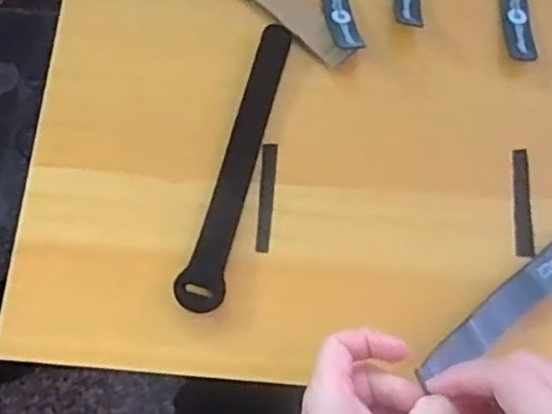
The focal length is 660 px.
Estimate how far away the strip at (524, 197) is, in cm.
40.7
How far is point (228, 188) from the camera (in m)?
0.412
